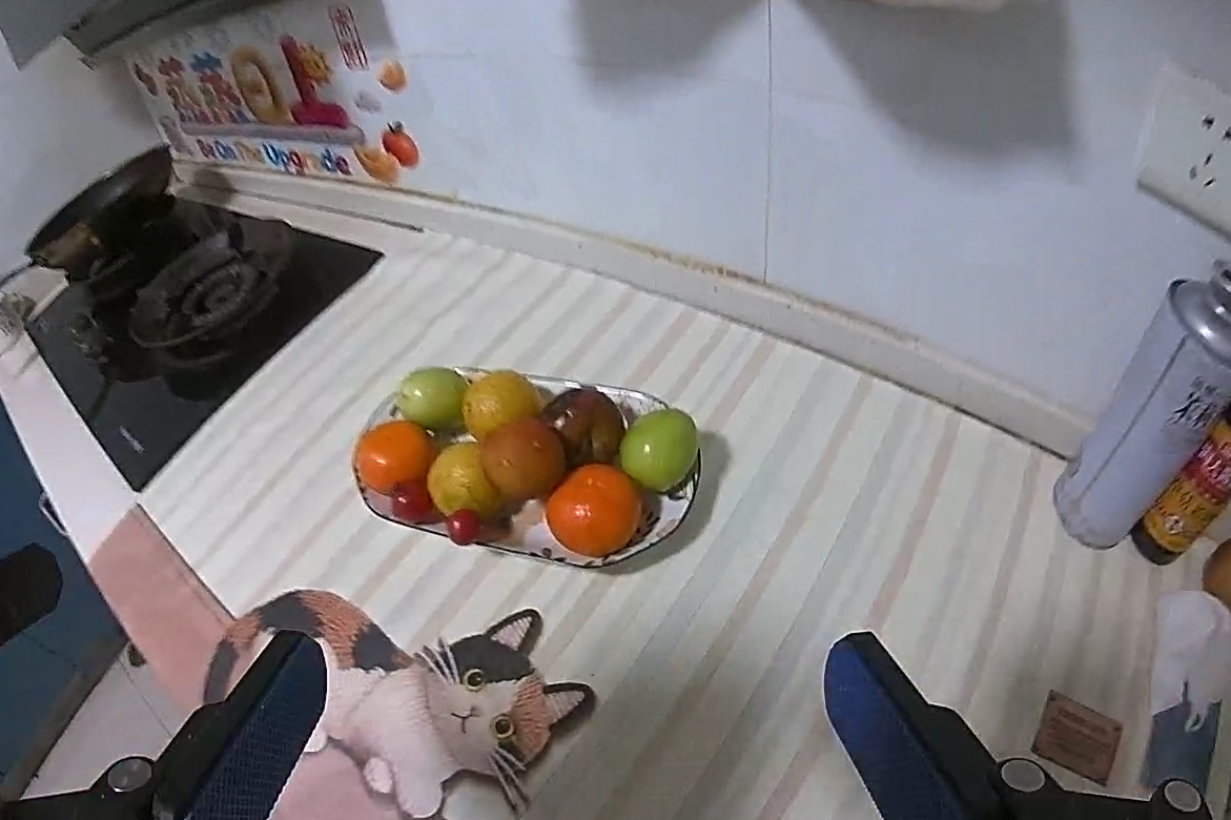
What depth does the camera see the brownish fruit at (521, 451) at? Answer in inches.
16.5 inches
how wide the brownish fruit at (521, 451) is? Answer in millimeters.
53 millimeters
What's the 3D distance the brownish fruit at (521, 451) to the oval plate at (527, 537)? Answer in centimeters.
8.1 centimeters
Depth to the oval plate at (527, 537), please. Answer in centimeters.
47.2 centimeters
